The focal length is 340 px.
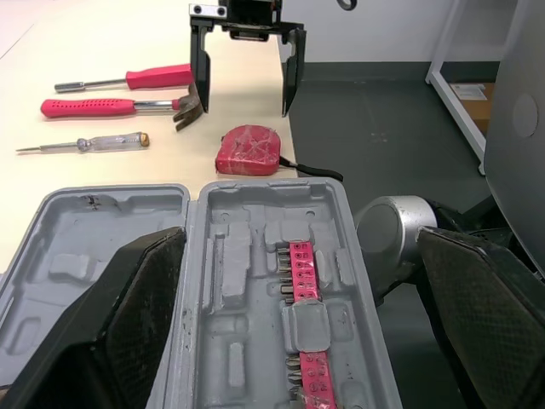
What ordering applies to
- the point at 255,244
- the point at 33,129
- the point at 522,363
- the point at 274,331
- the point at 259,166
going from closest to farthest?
the point at 522,363, the point at 274,331, the point at 255,244, the point at 259,166, the point at 33,129

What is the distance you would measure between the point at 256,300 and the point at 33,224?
0.178 metres

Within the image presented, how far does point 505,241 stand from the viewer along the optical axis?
0.828 ft

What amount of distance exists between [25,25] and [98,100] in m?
0.281

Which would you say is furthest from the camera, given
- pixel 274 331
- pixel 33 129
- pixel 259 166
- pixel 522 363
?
pixel 33 129

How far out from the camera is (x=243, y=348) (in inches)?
7.96

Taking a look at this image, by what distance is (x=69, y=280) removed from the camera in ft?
0.764

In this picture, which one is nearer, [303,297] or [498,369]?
[498,369]

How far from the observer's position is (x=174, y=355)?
0.193m

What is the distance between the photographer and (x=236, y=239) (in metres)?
0.245

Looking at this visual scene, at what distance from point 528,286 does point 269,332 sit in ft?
0.547

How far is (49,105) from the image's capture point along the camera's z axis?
0.352m

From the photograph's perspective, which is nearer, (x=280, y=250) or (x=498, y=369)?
(x=498, y=369)

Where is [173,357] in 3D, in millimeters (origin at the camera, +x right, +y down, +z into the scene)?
(-59, 89, 193)

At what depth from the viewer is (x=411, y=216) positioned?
1.075ft

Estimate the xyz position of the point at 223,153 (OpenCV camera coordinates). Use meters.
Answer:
(-0.045, -0.046, 0.296)

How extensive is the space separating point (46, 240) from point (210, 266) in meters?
0.134

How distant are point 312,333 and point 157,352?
0.455 ft

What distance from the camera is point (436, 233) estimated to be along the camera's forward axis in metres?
0.092

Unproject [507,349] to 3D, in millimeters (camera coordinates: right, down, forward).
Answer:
(45, 28, 64)

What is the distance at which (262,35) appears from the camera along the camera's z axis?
0.294m

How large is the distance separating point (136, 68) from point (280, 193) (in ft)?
0.965

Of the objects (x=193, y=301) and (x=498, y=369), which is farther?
(x=193, y=301)
